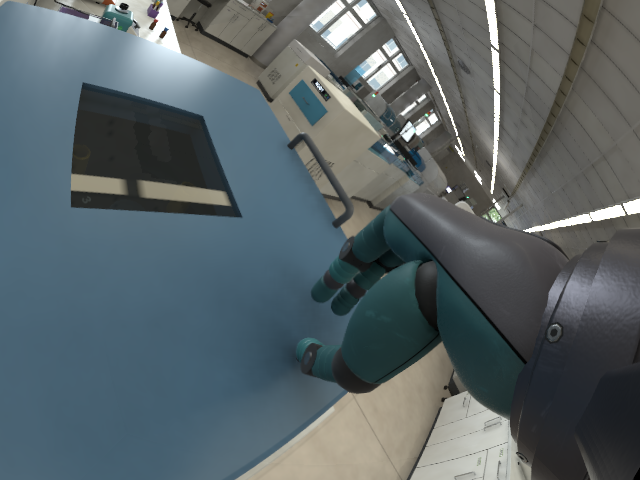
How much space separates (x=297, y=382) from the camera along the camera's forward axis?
0.498 ft

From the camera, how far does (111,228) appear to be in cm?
11.6

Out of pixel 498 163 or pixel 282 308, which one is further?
pixel 498 163

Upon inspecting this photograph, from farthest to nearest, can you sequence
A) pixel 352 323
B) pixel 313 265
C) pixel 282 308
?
pixel 313 265, pixel 282 308, pixel 352 323

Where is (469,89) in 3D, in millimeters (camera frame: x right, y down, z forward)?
(3148, -3169, 4878)

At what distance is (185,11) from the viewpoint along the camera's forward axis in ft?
12.126

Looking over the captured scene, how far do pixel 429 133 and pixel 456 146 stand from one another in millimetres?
2382

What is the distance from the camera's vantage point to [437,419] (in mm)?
2308

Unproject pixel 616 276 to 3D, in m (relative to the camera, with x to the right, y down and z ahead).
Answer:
(0.049, 0.006, 0.029)

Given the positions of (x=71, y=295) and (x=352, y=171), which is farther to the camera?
(x=352, y=171)

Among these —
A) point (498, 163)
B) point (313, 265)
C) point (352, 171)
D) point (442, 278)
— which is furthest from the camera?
point (498, 163)

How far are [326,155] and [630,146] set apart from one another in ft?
9.405

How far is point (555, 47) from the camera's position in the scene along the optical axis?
148.5cm

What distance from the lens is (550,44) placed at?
59.86 inches

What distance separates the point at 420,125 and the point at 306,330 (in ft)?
112.256

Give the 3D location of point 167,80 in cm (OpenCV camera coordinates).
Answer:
(-15.0, -15.7, 22.3)

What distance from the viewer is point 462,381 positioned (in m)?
0.061

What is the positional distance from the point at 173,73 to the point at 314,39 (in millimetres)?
7256

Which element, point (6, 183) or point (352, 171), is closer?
point (6, 183)

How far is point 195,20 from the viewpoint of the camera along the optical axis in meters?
3.979

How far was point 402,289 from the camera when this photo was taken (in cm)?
8.1

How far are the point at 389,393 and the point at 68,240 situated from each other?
2605 millimetres

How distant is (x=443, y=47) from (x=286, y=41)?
3134mm
